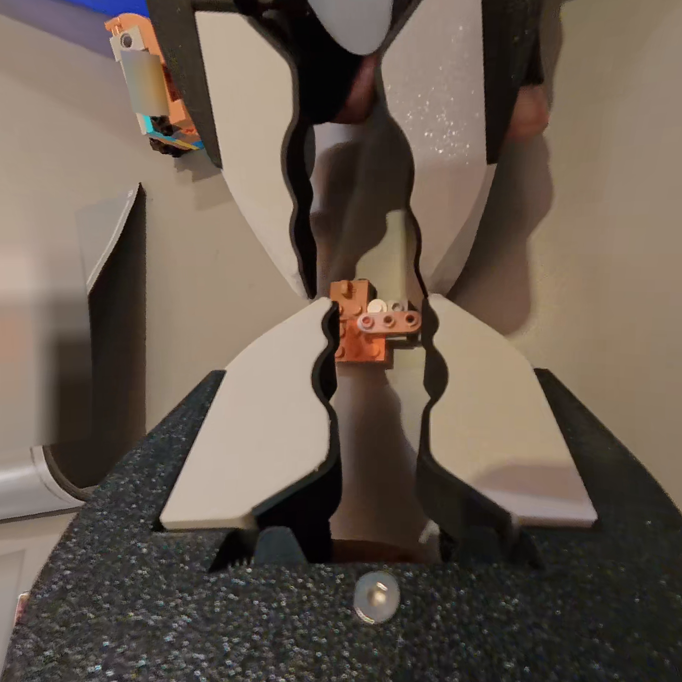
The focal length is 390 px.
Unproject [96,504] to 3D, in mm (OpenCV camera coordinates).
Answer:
(-39, 27, 70)

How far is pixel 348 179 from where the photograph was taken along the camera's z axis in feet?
0.585

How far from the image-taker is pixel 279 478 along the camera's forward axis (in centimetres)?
7.1

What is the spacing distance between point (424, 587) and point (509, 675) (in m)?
0.012

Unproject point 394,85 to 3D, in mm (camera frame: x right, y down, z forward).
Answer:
(15, -69, 103)

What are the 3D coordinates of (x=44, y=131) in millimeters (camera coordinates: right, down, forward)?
(-189, -136, 272)

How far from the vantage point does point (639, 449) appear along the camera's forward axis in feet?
0.386

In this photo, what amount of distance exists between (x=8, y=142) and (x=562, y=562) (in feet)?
1.246

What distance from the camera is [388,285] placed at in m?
0.162

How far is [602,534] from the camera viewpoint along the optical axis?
0.187 ft

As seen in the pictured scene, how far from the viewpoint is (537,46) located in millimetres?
115

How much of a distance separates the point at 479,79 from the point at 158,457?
0.114 meters

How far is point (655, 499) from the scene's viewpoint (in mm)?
61

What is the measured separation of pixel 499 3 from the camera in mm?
86

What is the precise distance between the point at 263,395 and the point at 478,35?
0.330 feet

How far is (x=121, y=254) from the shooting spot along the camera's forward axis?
225 mm
